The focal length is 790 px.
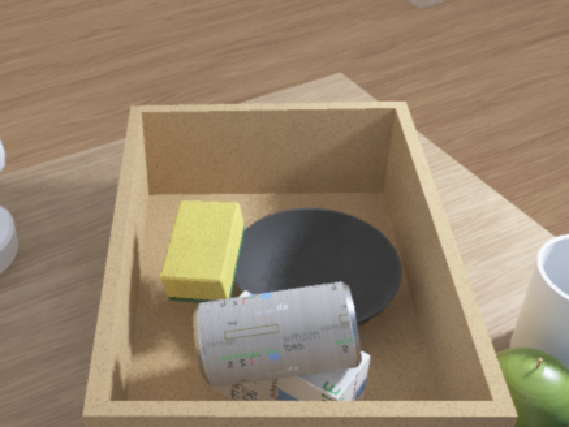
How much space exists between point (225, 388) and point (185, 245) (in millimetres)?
134

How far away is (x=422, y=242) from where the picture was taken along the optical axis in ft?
2.507

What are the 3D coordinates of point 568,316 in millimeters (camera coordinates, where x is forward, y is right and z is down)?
(679, 228, 83)

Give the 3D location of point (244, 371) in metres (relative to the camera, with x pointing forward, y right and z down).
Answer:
(0.603, -0.031, 0.119)

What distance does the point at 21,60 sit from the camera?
8.939ft

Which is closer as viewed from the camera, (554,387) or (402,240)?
(554,387)

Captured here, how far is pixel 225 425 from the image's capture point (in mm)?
562

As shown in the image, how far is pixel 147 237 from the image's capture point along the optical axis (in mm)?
861

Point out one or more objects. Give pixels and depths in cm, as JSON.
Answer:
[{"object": "can", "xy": [276, 335], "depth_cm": 59.6}]

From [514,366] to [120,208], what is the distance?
360 mm

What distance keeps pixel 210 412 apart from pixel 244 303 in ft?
0.300

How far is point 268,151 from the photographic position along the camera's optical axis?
888 mm

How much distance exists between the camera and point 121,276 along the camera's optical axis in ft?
2.188

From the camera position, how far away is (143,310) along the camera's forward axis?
0.780m

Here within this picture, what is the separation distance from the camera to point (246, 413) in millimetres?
558

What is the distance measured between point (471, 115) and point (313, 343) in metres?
2.063
